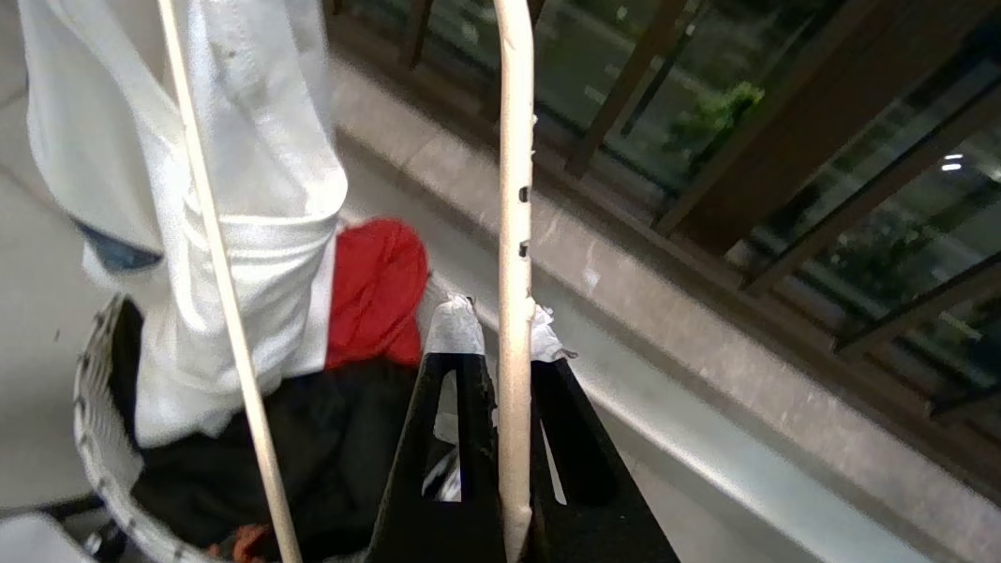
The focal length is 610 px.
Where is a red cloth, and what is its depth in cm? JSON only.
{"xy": [374, 289], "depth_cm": 57.0}
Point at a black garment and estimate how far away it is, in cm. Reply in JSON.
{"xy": [333, 448], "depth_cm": 54.9}
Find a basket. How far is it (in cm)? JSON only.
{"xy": [117, 450], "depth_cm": 54.4}
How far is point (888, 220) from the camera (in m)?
0.591
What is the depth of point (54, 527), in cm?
54.0
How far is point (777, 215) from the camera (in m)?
0.680
